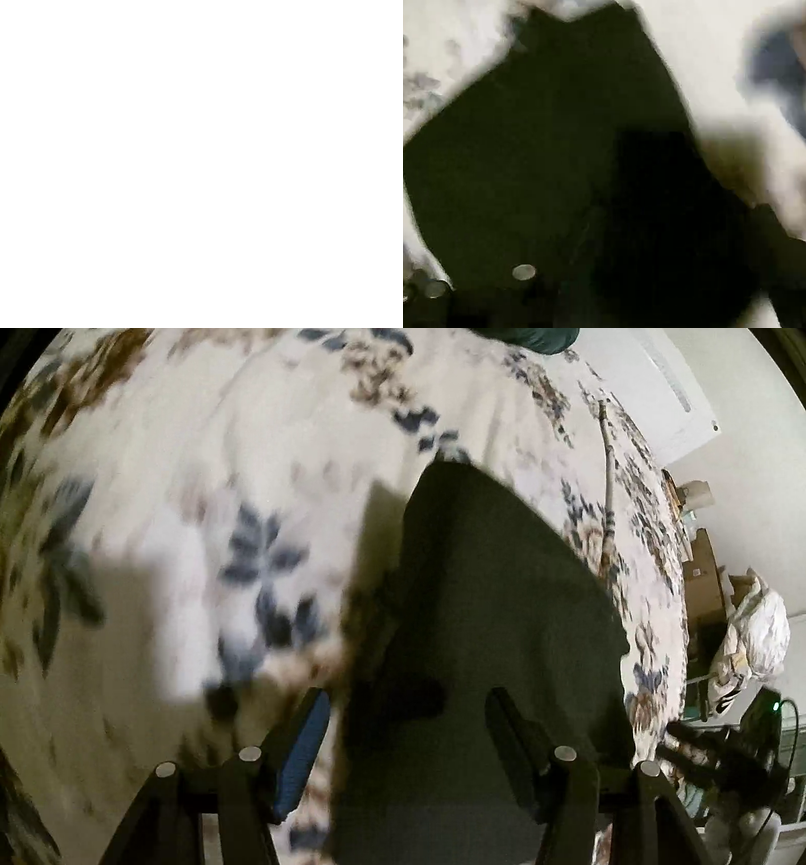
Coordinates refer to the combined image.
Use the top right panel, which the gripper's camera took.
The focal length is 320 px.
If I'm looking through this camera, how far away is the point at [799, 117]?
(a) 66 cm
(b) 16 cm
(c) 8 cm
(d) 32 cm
(b) 16 cm
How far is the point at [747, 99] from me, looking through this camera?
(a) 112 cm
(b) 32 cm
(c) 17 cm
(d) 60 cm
(c) 17 cm
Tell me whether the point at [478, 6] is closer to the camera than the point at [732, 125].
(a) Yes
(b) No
(b) No
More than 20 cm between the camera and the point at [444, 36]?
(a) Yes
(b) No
(a) Yes
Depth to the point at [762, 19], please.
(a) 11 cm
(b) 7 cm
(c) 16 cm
(c) 16 cm
